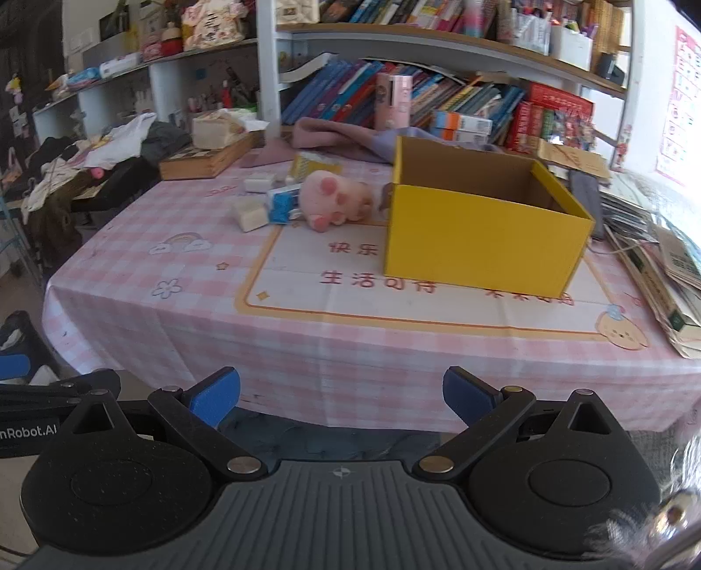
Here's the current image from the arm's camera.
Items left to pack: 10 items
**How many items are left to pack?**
There are 10 items left to pack.

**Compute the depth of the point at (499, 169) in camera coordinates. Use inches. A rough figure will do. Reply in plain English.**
18 inches.

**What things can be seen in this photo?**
There is a table with a checked cloth, an open yellow box, a pink plush toy, some small white blocks, shelves of books, stacked papers and a black gripper.

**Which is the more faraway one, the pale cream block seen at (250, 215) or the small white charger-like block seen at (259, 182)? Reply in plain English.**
The small white charger-like block is the farther one.

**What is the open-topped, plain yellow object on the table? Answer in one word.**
Box

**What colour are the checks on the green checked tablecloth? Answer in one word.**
Pink

